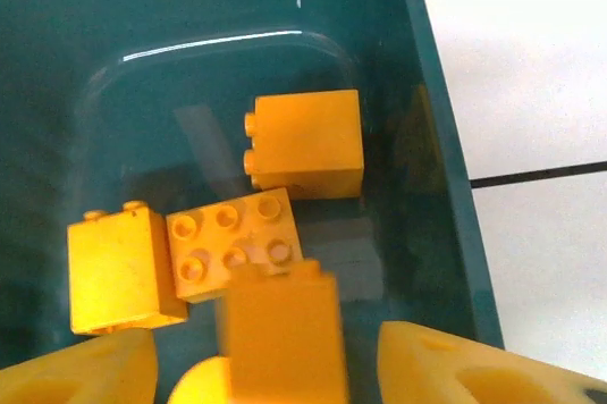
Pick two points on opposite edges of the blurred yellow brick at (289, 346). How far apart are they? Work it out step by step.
Real size ~ 3.3 cm
Endpoints: (224, 353), (342, 342)
Apparent size = sqrt((342 - 224)**2 + (353 - 342)**2) = 119 px
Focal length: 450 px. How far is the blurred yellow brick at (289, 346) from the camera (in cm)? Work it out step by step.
Distance = focal length * real size / apparent size = 450 * 3.3 / 119 = 12.5 cm
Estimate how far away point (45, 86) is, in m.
0.192
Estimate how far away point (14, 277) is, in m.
0.168
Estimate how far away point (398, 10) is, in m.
0.142
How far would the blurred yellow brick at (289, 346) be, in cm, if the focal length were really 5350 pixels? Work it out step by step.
Distance = focal length * real size / apparent size = 5350 * 3.3 / 119 = 148.4 cm
